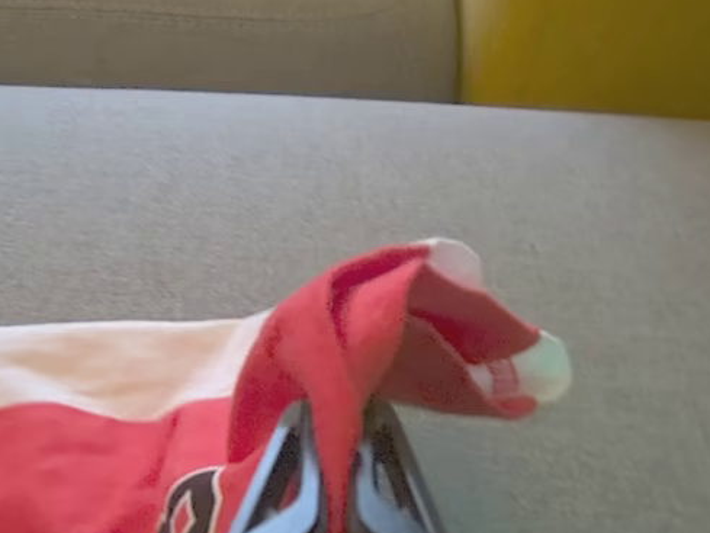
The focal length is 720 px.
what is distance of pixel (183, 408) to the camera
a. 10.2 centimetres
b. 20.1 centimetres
b
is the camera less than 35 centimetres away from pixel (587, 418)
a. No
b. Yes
b
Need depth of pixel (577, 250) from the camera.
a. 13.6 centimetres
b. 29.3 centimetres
b
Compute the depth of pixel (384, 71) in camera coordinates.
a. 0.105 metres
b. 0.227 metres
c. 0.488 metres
c
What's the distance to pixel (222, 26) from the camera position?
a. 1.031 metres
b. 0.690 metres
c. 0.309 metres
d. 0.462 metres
d
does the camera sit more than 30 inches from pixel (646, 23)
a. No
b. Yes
a
